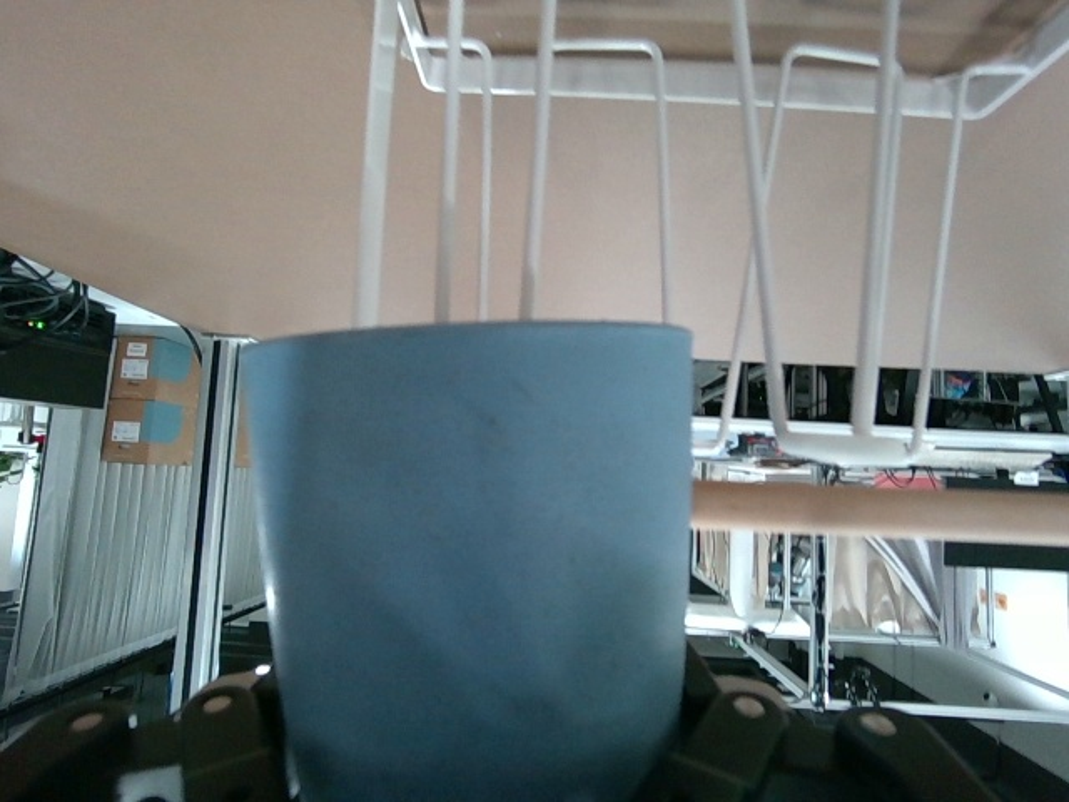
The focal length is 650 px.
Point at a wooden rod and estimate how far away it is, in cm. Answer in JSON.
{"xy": [877, 510], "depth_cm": 17.1}
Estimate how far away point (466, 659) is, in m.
0.09
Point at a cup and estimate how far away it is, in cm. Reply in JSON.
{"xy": [476, 552], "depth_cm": 9.2}
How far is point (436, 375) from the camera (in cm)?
8.9
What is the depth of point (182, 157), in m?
0.36
